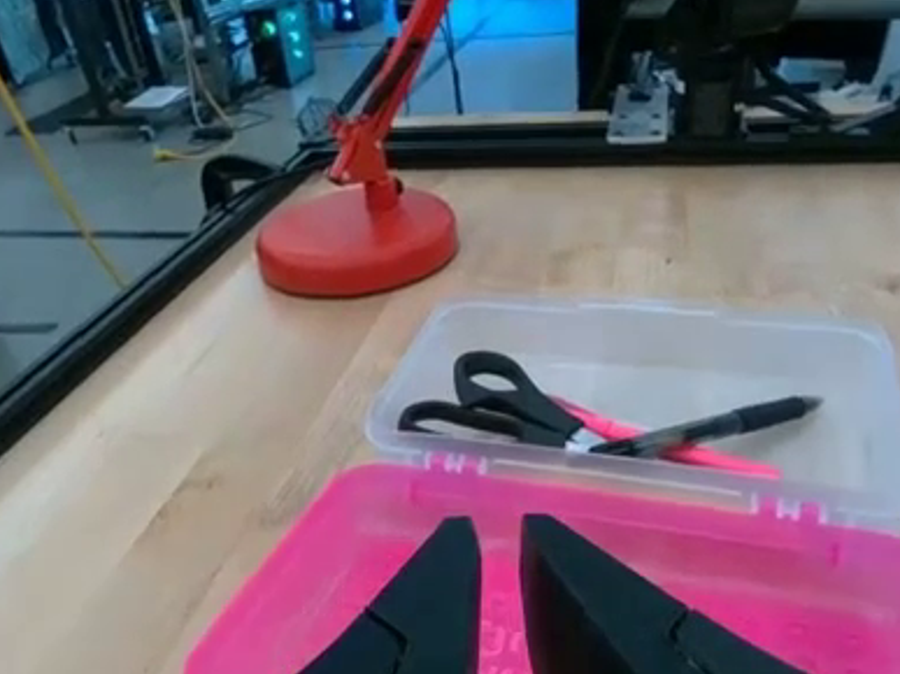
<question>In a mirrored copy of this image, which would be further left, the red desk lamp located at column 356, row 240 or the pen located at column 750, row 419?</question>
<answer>The pen.</answer>
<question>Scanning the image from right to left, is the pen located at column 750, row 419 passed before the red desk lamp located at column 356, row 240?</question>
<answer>Yes.</answer>
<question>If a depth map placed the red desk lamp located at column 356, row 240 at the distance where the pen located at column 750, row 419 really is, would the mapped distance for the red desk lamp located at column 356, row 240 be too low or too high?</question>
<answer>Too low.</answer>
